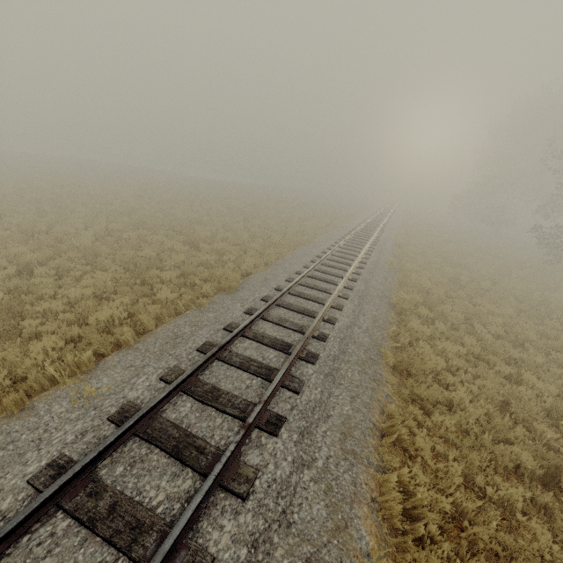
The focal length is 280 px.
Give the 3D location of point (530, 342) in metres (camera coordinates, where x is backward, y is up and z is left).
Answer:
(-10.34, -2.24, -9.12)

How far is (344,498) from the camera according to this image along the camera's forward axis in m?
4.09

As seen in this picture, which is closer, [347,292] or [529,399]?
[529,399]

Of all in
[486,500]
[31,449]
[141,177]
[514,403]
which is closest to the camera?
[31,449]

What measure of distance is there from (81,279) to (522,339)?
16136mm

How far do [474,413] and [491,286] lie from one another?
12879 mm

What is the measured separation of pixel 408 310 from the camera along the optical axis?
10875 millimetres

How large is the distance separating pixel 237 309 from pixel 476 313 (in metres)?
10.1

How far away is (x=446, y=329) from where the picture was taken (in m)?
10.2

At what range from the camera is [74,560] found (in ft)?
9.68

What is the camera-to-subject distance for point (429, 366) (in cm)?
770

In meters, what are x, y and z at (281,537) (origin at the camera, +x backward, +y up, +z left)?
(-3.53, -3.22, -0.01)

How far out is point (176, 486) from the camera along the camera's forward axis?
3752 mm

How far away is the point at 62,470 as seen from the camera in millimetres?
3666

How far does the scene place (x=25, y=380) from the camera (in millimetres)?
5738

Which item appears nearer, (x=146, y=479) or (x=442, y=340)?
(x=146, y=479)

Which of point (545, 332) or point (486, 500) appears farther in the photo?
point (545, 332)

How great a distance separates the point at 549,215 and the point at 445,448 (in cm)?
2916

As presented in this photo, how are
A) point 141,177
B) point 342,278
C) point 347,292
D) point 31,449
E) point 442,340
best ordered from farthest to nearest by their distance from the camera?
point 141,177
point 342,278
point 347,292
point 442,340
point 31,449

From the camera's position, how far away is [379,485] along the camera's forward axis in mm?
4586

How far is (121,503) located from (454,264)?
2061 cm
